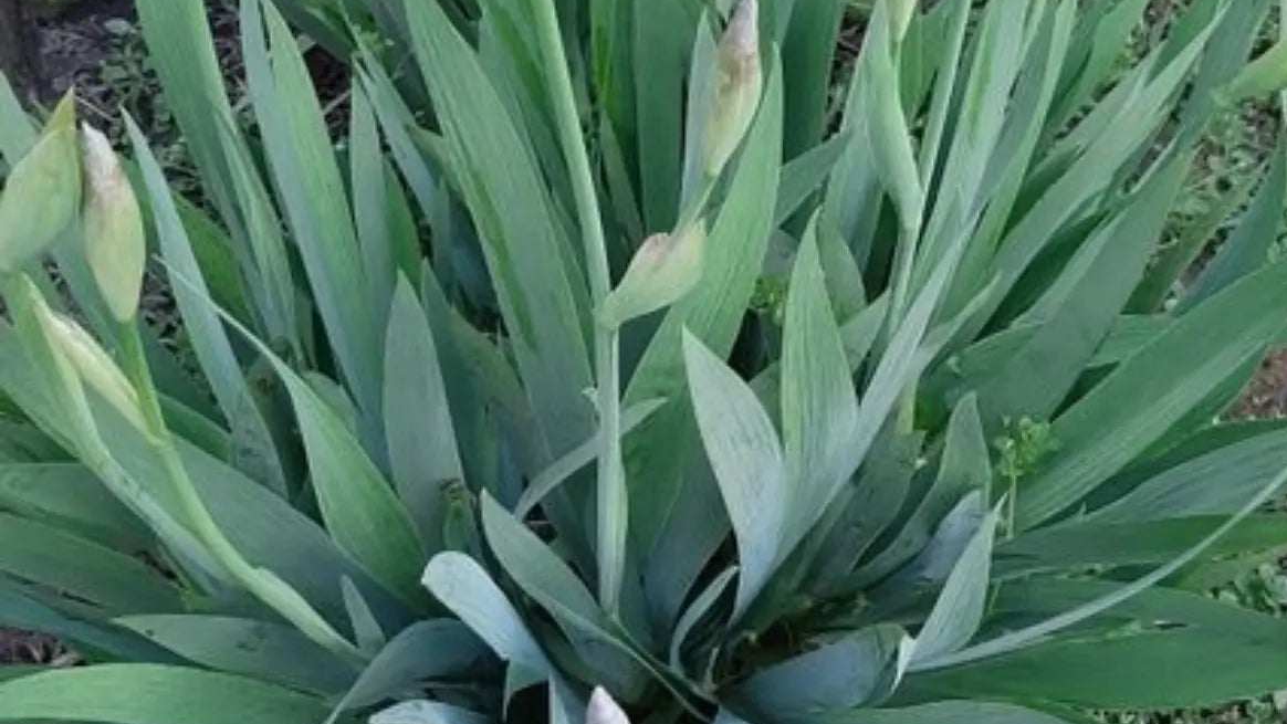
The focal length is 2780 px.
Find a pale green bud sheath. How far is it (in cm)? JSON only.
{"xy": [112, 227], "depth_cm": 86.8}
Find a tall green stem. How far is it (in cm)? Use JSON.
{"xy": [593, 272], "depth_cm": 97.0}
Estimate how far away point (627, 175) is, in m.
1.33
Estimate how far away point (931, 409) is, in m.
1.25
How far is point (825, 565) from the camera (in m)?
1.23
